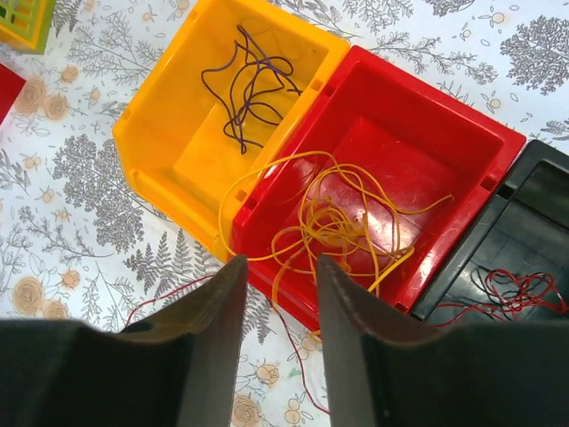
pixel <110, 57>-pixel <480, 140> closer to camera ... pixel <480, 140>
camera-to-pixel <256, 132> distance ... 31.5 centimeters
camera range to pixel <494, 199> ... 19.6 centimeters
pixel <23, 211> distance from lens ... 37.3 centimeters
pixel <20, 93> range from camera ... 39.1 centimeters
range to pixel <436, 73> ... 28.7 centimeters
